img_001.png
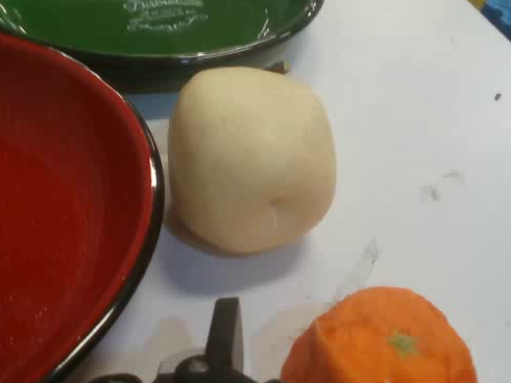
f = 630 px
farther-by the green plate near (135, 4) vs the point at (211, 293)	16 centimeters
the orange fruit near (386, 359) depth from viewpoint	18 centimeters
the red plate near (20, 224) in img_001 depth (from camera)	27 centimeters
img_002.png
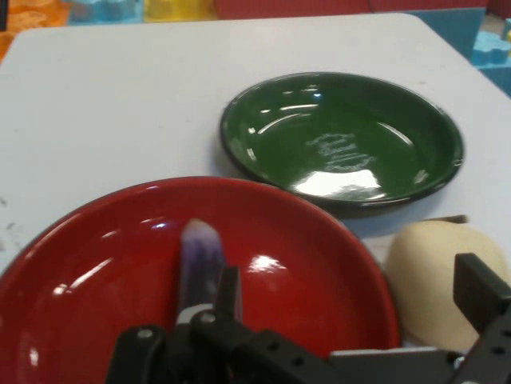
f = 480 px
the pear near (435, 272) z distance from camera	28 centimeters
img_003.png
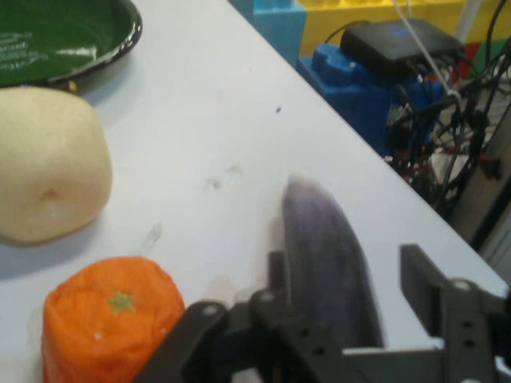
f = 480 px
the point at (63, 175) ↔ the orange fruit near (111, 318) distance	8 centimeters
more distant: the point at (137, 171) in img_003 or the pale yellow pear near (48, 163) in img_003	The point at (137, 171) in img_003
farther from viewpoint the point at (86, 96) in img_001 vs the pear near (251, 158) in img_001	The point at (86, 96) in img_001
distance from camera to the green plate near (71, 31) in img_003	42 centimeters
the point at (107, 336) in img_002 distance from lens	31 centimeters
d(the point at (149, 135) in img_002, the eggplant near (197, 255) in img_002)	21 centimeters
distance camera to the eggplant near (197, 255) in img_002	32 centimeters
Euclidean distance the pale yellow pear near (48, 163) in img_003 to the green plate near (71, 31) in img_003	25 centimeters
